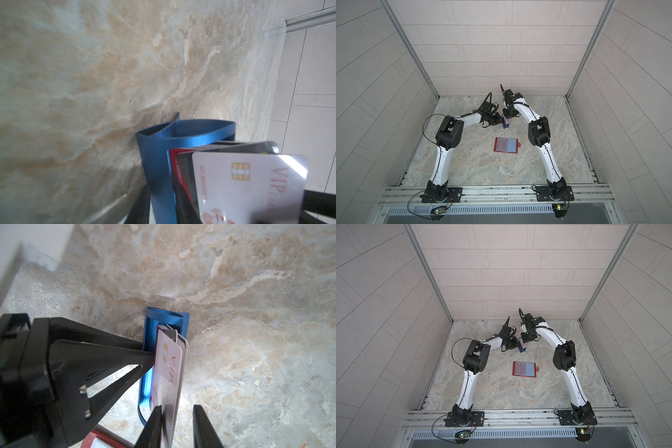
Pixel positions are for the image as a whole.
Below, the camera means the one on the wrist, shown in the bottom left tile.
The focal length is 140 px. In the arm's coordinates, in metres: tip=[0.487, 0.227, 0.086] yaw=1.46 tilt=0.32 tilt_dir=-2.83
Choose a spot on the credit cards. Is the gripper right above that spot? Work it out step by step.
Credit cards: pixel (168, 365)
Spot straight below the gripper: (175, 414)
Offset right in the image ≈ -0.006 m
Offset up in the image ≈ 0.030 m
Image right, in the arm's axes = (cos(yaw), sin(yaw)) = (cos(1.46), sin(1.46)) = (0.111, 0.994)
Image up, in the arm's axes = (-sin(yaw), cos(yaw)) = (-0.994, 0.111)
Move = offset right * image right + offset up * image up = -0.006 * (0.111, 0.994) + 0.030 * (-0.994, 0.111) = (-0.030, -0.003) m
Goal = tip + move = (0.487, 0.227) + (-0.030, -0.003) = (0.457, 0.224) m
Distance to move = sqrt((-0.030)^2 + (-0.003)^2) = 0.030 m
Lined up (within 0.02 m)? 0.030 >= 0.02, so no
